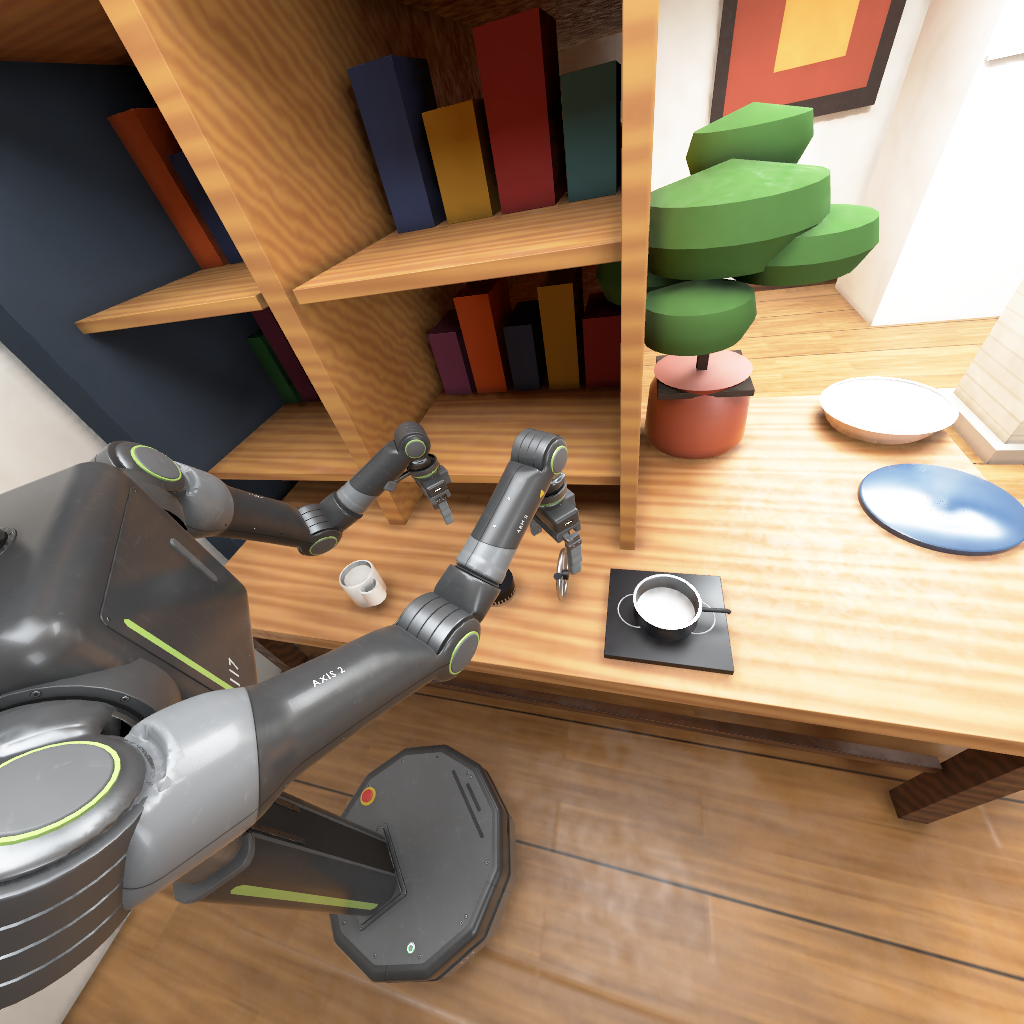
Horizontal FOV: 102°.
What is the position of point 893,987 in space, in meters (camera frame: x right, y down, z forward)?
(0.923, 1.150, 0.986)

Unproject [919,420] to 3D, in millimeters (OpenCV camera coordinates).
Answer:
(1246, -280, 1247)

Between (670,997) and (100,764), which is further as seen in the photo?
(670,997)

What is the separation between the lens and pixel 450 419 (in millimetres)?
1357

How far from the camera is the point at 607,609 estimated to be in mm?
979

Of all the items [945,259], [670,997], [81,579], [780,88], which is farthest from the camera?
[780,88]

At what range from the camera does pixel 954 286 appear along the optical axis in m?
2.916

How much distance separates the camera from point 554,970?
43.42 inches

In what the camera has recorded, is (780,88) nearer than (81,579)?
No

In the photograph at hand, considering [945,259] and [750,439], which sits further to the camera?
[945,259]

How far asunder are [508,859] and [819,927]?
0.831 m

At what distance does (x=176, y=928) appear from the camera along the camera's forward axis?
1311mm

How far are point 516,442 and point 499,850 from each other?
1.143 metres

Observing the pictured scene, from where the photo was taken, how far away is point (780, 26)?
2876 mm

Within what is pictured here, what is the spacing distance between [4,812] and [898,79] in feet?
17.361

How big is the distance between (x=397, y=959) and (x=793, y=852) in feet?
3.658

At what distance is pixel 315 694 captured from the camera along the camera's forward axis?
1.174 feet

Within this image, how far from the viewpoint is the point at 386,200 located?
3.911 ft

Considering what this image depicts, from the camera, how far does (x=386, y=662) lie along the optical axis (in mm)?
421

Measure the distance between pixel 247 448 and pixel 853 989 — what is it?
2315mm

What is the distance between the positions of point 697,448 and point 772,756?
1.052 metres

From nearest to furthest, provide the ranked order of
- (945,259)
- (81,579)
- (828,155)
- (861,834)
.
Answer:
(81,579), (861,834), (945,259), (828,155)

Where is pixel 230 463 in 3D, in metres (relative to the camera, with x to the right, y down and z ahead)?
(-0.975, -0.168, 1.412)
